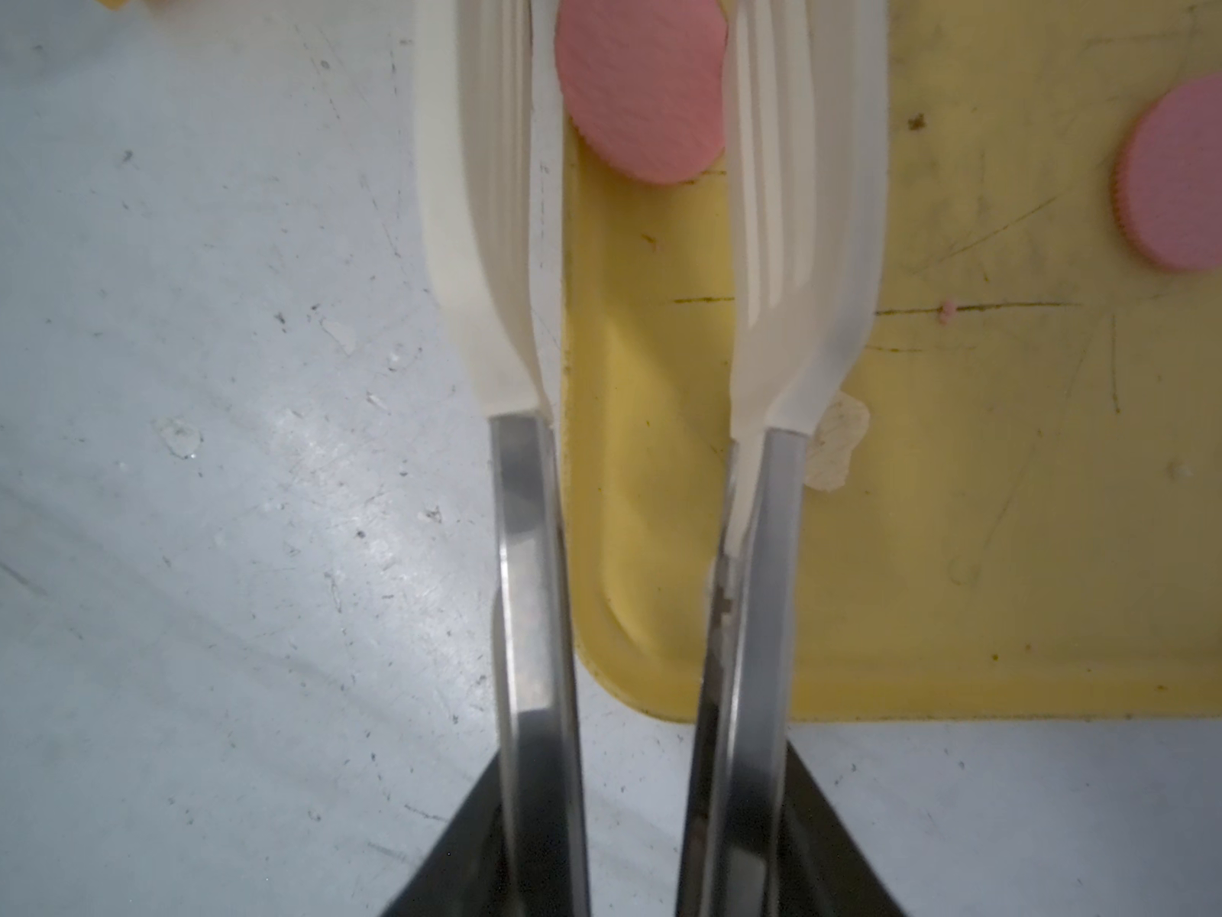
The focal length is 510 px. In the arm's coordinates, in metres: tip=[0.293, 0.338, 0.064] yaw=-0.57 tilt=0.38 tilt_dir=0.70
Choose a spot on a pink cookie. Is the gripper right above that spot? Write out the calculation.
Pink cookie: pixel (643, 87)
Spot straight below the gripper: (630, 650)
Offset right in the picture ≈ 0.001 m
Offset up in the picture ≈ 0.121 m
Picture right, in the arm's axes = (cos(yaw), sin(yaw)) = (cos(-0.57), sin(-0.57)) = (0.842, -0.540)
Picture up, in the arm's axes = (-sin(yaw), cos(yaw)) = (0.540, 0.842)
Move = offset right · picture right + offset up · picture up = 0.001 · (0.842, -0.540) + 0.121 · (0.540, 0.842) = (0.066, 0.101) m
New position = tip + move = (0.293, 0.338) + (0.066, 0.101) = (0.359, 0.439) m
Distance to move = √(0.066² + 0.101²) = 0.121 m
Lined up (within 0.02 m)? 0.121 ≥ 0.02, so no
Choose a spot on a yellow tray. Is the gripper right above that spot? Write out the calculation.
Yellow tray: pixel (1043, 555)
Spot straight below the gripper: (630, 650)
Offset right in the picture ≈ 0.115 m
Offset up in the picture ≈ 0.021 m
Picture right, in the arm's axes = (cos(yaw), sin(yaw)) = (cos(-0.57), sin(-0.57)) = (0.842, -0.540)
Picture up, in the arm's axes = (-sin(yaw), cos(yaw)) = (0.540, 0.842)
Move = offset right · picture right + offset up · picture up = 0.115 · (0.842, -0.540) + 0.021 · (0.540, 0.842) = (0.108, -0.044) m
New position = tip + move = (0.293, 0.338) + (0.108, -0.044) = (0.401, 0.294) m
Distance to move = √(0.108² + (-0.044)²) = 0.117 m
Lined up (within 0.02 m)? 0.117 ≥ 0.02, so no
